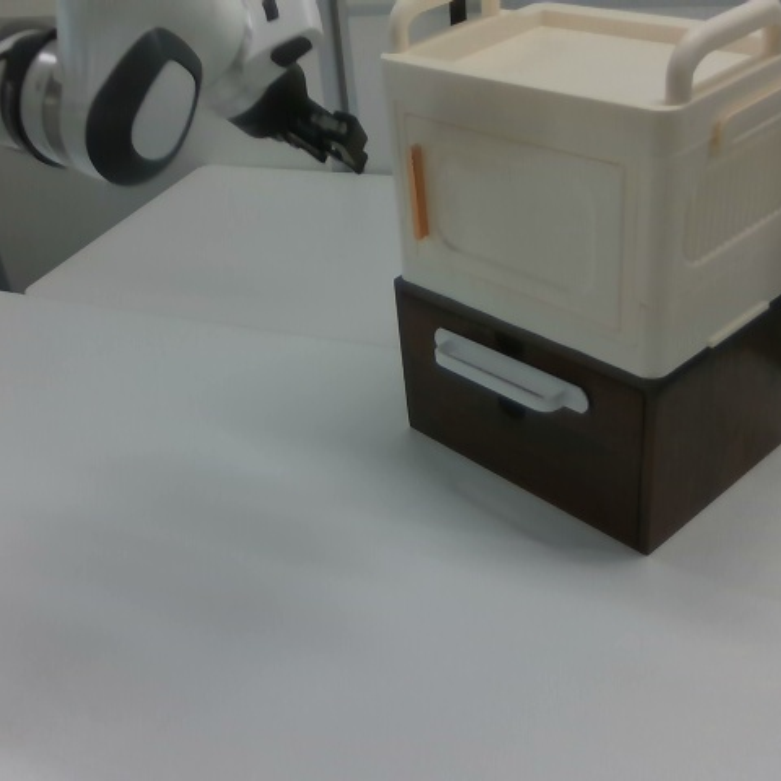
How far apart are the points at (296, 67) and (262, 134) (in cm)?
6.3
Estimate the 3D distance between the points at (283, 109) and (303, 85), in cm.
3.1
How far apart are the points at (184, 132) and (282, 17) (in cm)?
12.9
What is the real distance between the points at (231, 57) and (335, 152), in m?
0.178
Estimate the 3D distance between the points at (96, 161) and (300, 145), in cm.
29.7
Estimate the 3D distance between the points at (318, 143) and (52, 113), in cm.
26.8
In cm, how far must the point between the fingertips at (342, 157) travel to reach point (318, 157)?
2.5
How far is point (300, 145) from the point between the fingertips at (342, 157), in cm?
4.5
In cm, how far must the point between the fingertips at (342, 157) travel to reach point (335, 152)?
6.4
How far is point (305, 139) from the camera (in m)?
0.888
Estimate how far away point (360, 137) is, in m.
0.897
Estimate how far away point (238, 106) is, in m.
0.799
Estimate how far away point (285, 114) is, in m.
0.838
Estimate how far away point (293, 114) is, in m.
0.844
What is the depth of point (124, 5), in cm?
67.4
